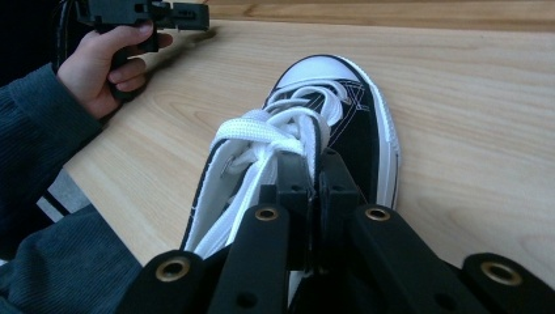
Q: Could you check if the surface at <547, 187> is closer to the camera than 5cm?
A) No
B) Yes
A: A) No
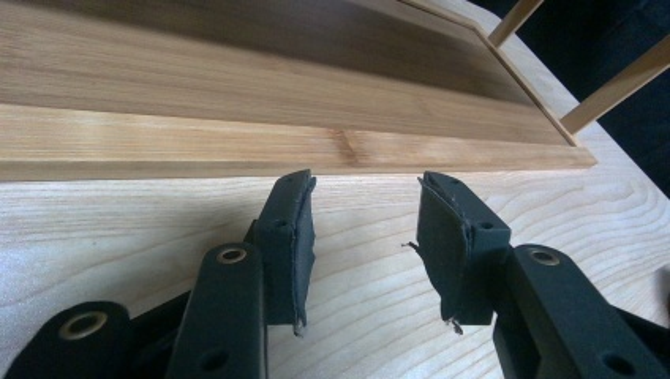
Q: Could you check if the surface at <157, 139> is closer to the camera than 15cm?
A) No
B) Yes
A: B) Yes
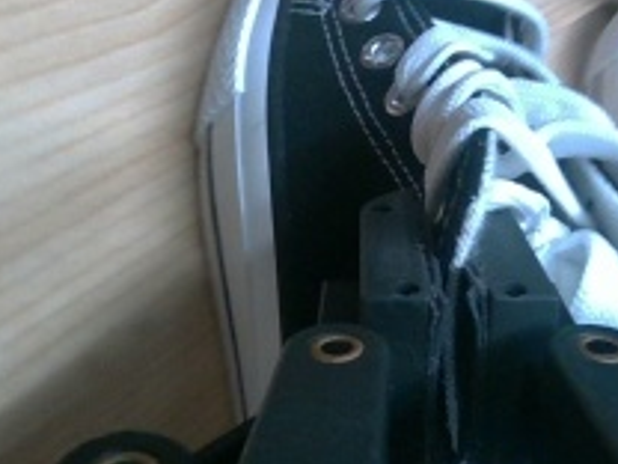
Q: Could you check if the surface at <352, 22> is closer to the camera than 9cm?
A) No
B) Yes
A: A) No
